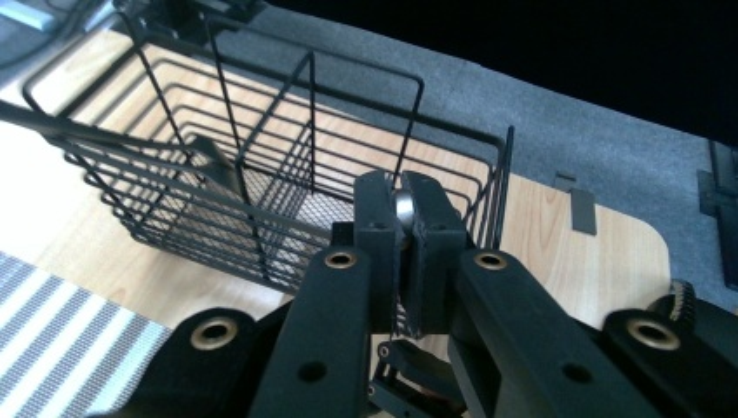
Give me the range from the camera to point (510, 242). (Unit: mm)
308
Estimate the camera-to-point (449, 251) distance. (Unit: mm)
86
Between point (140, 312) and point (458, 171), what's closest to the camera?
point (140, 312)
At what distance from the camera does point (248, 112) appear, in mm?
357
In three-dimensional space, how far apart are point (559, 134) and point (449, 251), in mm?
1442
